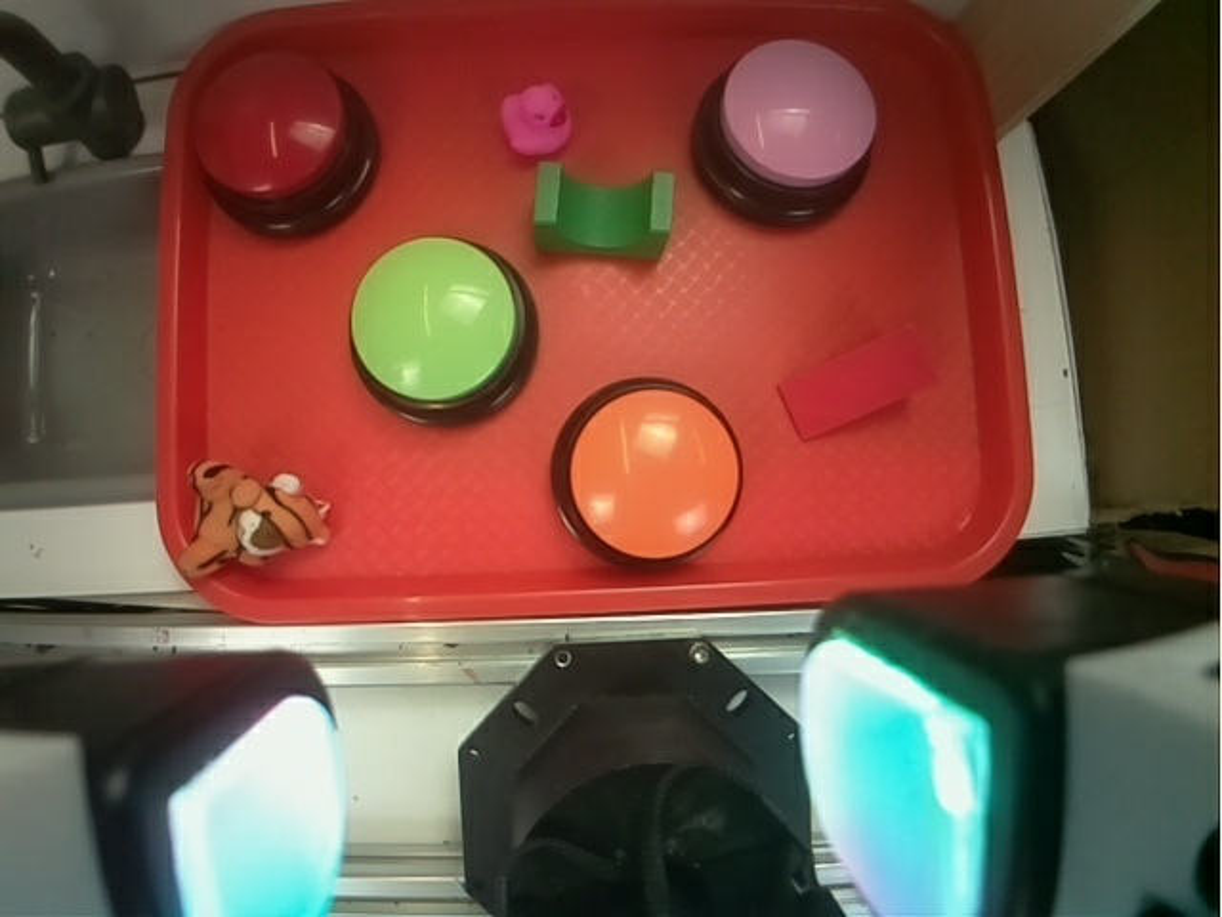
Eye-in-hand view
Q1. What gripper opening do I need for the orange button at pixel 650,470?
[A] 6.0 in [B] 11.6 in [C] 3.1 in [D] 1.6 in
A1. C

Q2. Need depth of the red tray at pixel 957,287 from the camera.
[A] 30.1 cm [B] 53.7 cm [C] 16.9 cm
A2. A

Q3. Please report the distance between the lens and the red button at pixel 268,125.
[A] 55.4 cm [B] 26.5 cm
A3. B

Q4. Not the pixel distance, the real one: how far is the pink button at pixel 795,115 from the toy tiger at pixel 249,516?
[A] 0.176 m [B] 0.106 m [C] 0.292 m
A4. C

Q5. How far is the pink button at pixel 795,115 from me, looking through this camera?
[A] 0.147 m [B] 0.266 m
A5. B

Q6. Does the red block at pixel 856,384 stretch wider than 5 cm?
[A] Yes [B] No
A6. B

